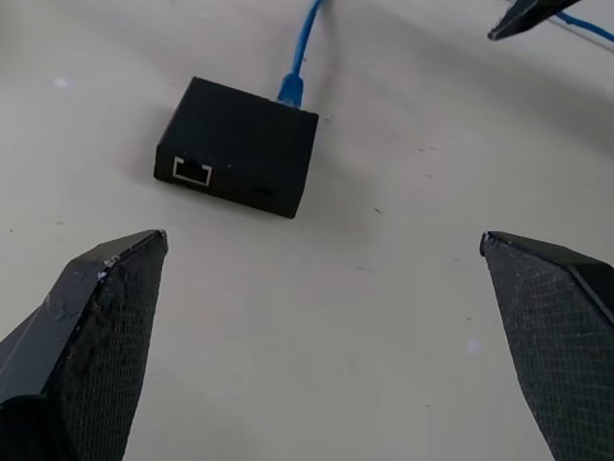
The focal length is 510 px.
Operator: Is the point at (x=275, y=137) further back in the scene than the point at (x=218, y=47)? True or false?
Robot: False.
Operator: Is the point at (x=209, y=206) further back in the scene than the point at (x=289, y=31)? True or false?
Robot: False.
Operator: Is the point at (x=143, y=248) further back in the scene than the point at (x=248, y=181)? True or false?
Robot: False.
